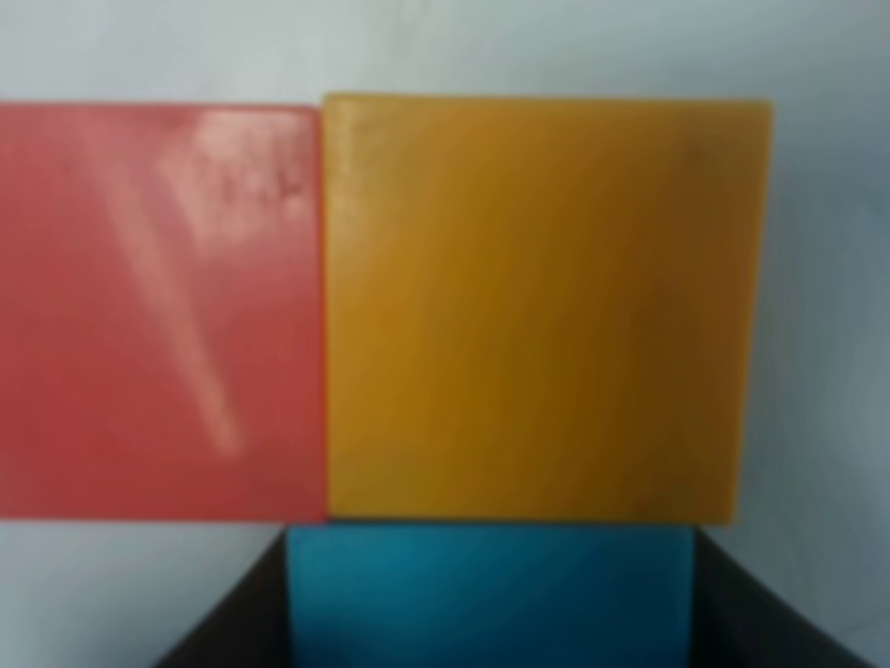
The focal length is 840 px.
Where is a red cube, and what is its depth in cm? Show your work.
Position in the image: (160, 313)
Edge pixels: (163, 105), (163, 519)
Apparent size = 519 − 105 = 414 px
True size ≈ 4.2 cm
Depth = focal length × true size / apparent size = 840 × 4.2 / 414 = 8.5 cm
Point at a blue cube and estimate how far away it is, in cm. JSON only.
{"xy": [487, 592], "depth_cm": 9.1}
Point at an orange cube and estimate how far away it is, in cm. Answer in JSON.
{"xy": [536, 308], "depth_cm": 8.2}
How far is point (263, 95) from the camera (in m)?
0.112
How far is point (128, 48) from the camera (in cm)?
11.1
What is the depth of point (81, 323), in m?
0.085
